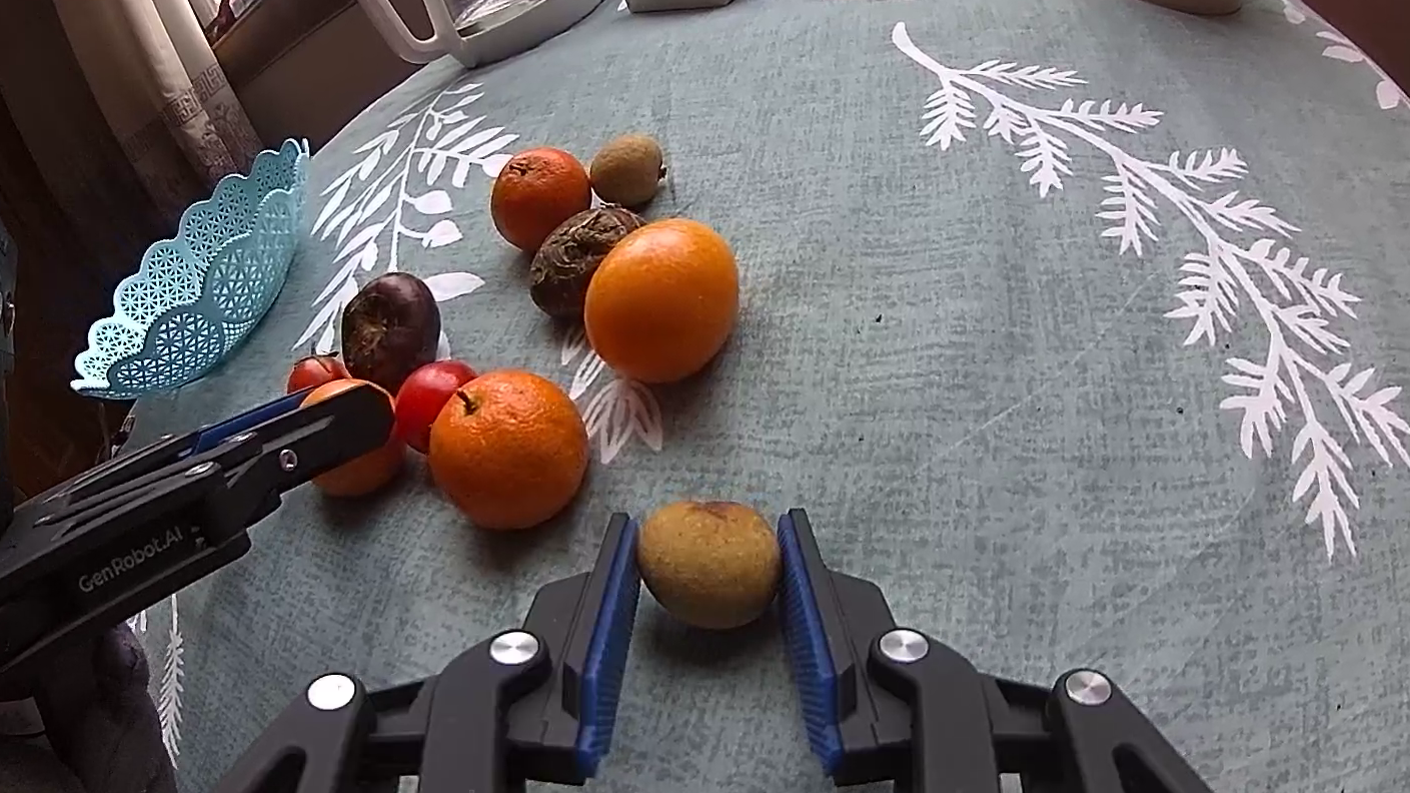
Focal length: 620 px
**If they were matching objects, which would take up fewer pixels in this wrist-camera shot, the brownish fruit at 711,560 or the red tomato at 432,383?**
the red tomato

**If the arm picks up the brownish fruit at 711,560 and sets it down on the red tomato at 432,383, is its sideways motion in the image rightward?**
no

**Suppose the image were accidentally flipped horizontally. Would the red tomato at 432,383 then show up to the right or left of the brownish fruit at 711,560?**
right

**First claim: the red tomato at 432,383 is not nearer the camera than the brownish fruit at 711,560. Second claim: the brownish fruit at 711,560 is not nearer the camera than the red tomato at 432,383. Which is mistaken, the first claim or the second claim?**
the second claim

